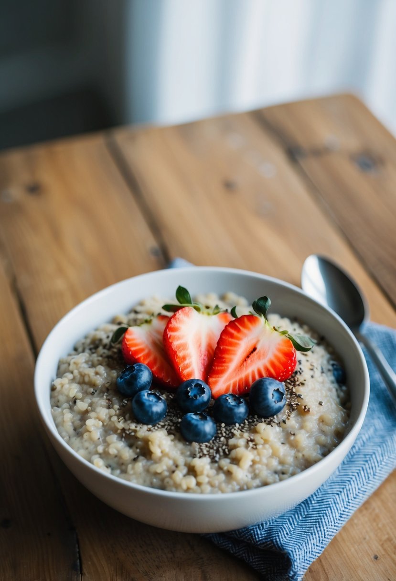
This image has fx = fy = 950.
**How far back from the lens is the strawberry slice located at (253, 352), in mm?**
433 millimeters, roughly.

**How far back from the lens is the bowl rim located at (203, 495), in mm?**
386 millimeters, roughly.

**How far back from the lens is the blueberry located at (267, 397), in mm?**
415 millimeters, roughly.

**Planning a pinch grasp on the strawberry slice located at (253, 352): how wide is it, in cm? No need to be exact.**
Probably around 4 centimeters.

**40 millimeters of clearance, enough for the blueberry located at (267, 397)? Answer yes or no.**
Yes

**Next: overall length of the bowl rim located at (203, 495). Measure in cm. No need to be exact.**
My estimate is 14 centimeters.

